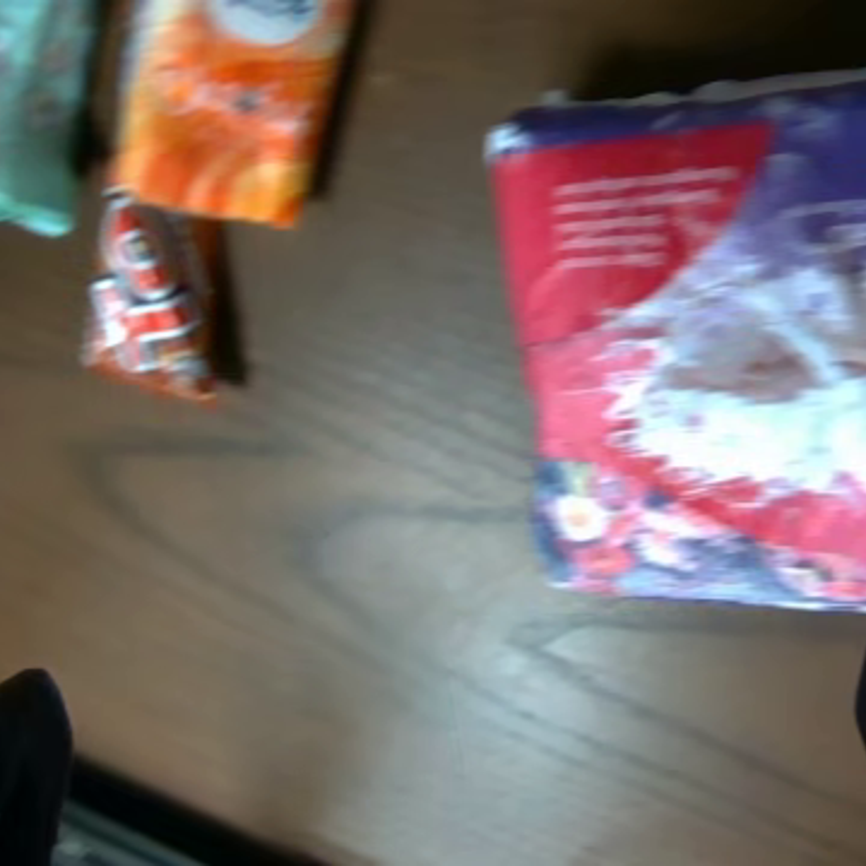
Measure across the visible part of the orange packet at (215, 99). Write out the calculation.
Actual span ≈ 5.3 cm
Endpoints: (128, 88), (324, 114)
Apparent span = √((324 − 128)² + (114 − 88)²) = 198 px
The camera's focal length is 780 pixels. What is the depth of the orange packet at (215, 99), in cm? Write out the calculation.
Depth = focal length × actual span ÷ apparent span = 780 × 5.3 ÷ 198 = 20.9 cm
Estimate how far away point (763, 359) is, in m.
0.169
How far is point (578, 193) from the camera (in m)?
0.178
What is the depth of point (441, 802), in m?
0.317
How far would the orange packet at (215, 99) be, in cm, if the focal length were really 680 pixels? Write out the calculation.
Depth = focal length × actual span ÷ apparent span = 680 × 5.3 ÷ 198 = 18.2 cm
